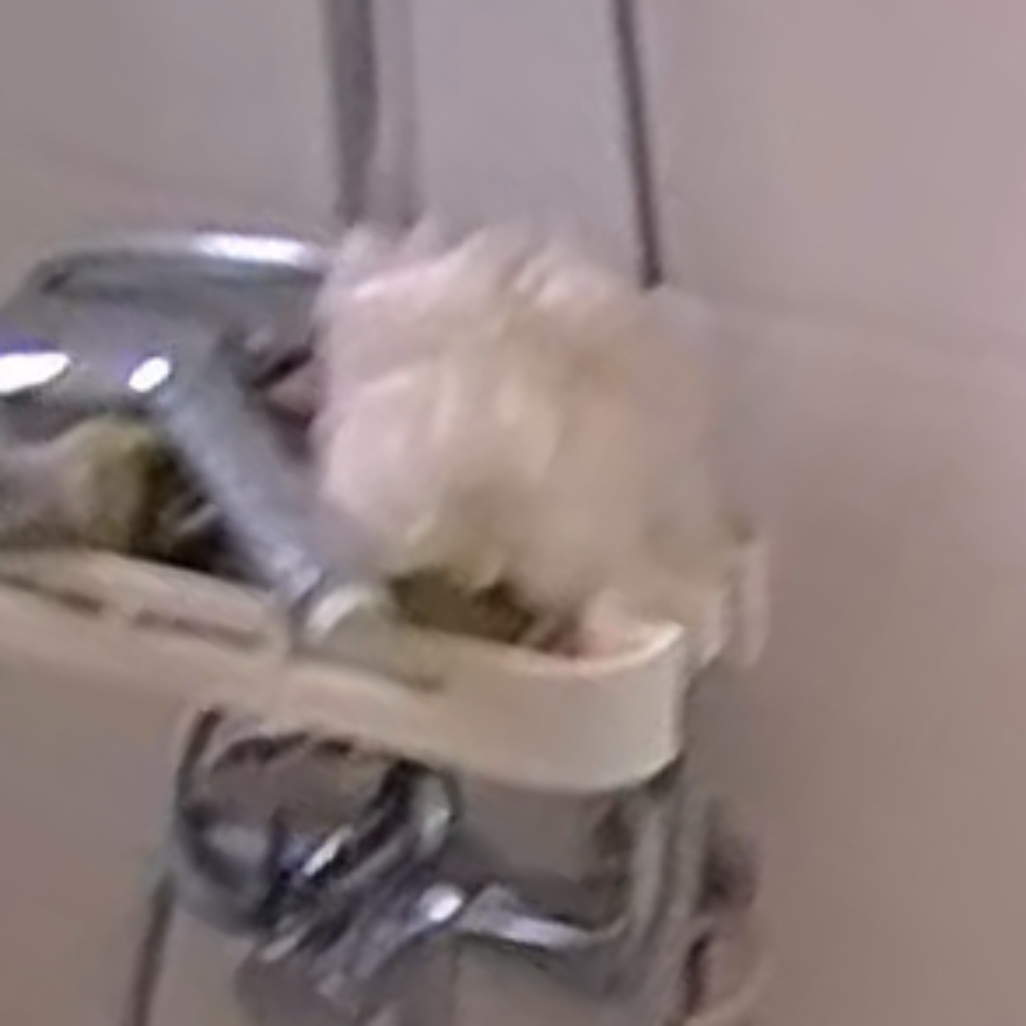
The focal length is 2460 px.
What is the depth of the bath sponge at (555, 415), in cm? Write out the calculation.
Endpoints: (312, 439), (716, 439)
Actual span ≈ 11.8 cm
Span in the image = 716 - 312 = 404 px
Depth = focal length × actual span / span in the image = 2460 × 11.8 / 404 = 71.9 cm
